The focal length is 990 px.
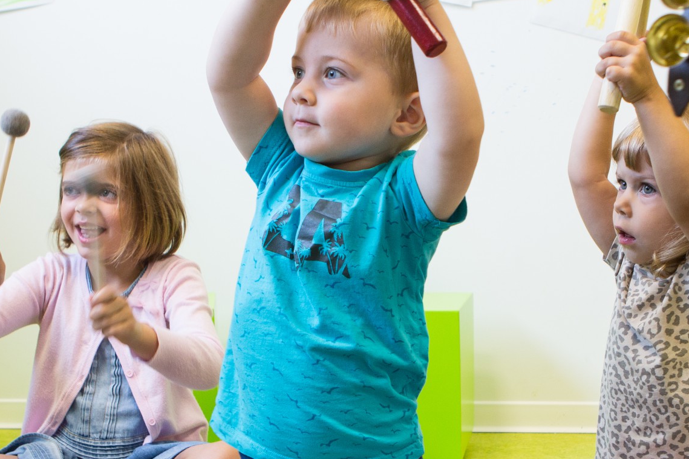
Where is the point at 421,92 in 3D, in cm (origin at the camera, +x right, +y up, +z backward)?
(8, 14, -106)

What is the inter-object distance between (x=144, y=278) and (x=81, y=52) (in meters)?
1.10

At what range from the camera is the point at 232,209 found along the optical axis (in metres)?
2.53

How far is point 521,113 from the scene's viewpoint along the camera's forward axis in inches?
94.7

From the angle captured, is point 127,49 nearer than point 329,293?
No

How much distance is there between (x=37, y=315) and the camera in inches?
66.8

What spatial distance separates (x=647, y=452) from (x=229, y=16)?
0.85 meters

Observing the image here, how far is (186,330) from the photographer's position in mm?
1550

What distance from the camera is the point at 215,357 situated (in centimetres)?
151

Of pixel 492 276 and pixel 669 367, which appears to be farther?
pixel 492 276

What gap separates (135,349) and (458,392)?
0.89 meters

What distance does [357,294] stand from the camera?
1192 mm

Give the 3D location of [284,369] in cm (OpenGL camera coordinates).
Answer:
(-7, -17, -121)

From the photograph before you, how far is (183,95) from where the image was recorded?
2538 mm

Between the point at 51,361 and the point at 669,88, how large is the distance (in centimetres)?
123

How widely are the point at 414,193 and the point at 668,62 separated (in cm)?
49

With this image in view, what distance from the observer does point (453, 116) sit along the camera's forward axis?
1035 millimetres

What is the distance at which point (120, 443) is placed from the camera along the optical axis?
1.60 metres

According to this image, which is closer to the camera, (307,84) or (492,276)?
(307,84)

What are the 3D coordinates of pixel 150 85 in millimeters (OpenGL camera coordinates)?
(-481, 355, -2548)

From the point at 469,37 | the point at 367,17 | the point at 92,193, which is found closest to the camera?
the point at 367,17

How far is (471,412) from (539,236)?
0.47m

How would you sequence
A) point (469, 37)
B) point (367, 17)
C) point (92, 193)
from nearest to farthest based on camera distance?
1. point (367, 17)
2. point (92, 193)
3. point (469, 37)
